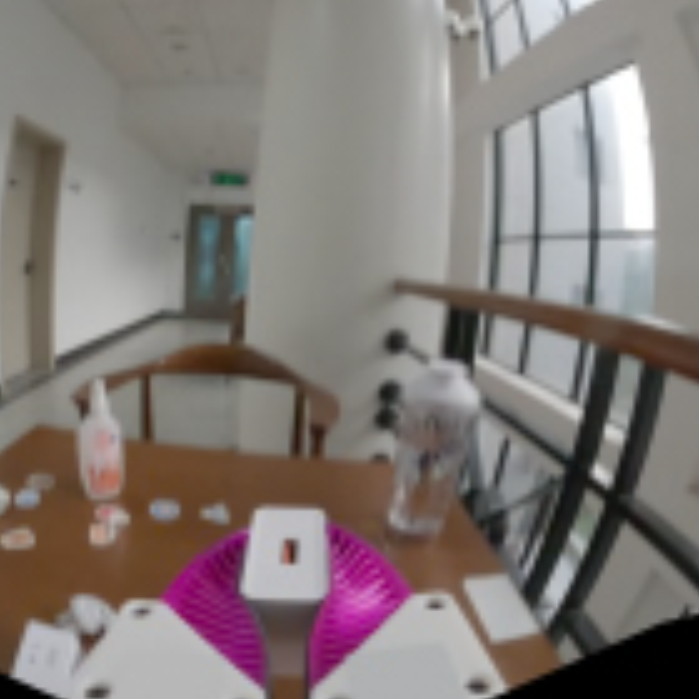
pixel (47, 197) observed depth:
2.9 metres
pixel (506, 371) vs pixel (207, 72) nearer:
pixel (207, 72)
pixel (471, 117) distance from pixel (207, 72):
3.9 metres
